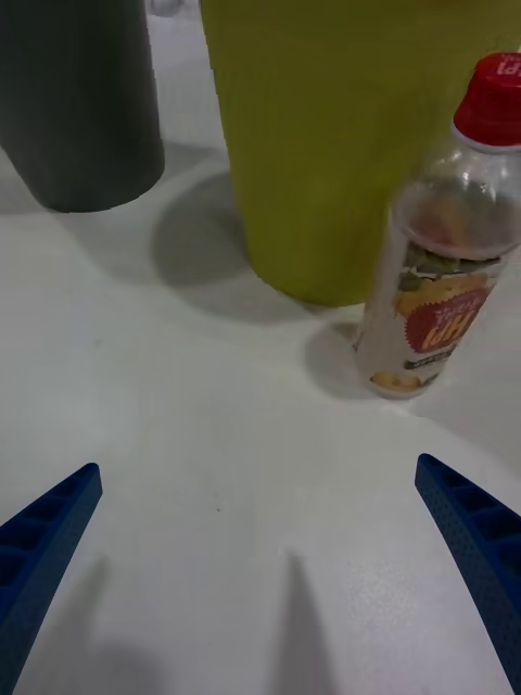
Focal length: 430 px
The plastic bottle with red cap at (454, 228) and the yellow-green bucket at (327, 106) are 4 in apart.
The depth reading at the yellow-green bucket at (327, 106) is 9 in.
